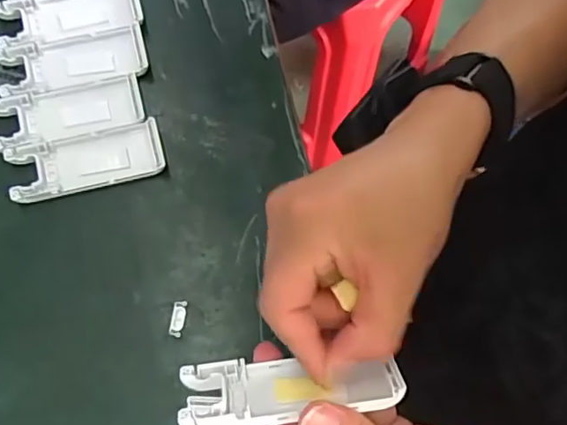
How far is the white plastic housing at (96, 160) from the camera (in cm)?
38.5
